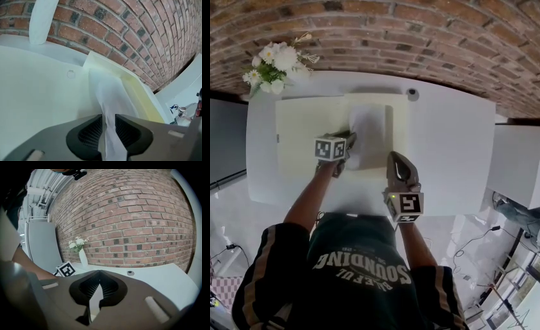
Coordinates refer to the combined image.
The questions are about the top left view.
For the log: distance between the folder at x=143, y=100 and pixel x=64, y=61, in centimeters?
28.1 cm
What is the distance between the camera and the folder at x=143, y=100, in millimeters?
171 mm
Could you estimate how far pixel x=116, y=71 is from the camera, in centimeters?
20.4 cm
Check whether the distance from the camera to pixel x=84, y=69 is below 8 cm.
no
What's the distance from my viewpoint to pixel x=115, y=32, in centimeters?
21.8 cm
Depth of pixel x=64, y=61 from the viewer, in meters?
0.168 m
